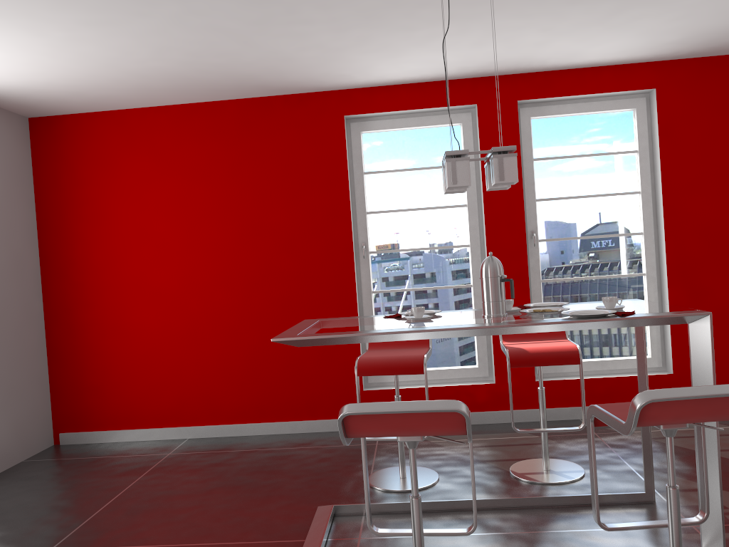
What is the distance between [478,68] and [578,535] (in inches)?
123

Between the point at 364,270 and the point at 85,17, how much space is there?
2580 mm

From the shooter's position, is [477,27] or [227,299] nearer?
[477,27]

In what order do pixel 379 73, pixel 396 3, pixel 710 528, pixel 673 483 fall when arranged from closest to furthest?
pixel 673 483 → pixel 710 528 → pixel 396 3 → pixel 379 73

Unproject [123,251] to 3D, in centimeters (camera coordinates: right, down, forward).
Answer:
(-189, -17, 495)

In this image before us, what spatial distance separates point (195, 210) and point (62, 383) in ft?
5.73

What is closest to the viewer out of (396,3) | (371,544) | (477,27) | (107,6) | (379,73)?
(371,544)

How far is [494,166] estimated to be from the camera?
8.82 ft

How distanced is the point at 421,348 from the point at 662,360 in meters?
2.19

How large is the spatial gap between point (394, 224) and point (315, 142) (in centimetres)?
88

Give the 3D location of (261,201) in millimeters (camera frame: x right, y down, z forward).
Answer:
(-792, -556, 4862)

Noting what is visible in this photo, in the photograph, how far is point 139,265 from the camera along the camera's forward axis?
195 inches

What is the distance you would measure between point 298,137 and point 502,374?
2.37m

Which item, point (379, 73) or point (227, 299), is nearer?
point (379, 73)

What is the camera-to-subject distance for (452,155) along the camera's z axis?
8.89 feet

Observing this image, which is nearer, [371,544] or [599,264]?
[371,544]

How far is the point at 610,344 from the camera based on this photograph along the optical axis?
4.81 meters

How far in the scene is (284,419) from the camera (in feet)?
16.0

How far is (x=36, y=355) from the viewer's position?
192 inches

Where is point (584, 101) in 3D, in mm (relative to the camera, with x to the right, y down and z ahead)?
(1668, -1306, 4795)

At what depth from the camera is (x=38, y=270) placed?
16.4 feet

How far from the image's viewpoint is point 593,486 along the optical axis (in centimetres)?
221

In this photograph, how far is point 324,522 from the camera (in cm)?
304
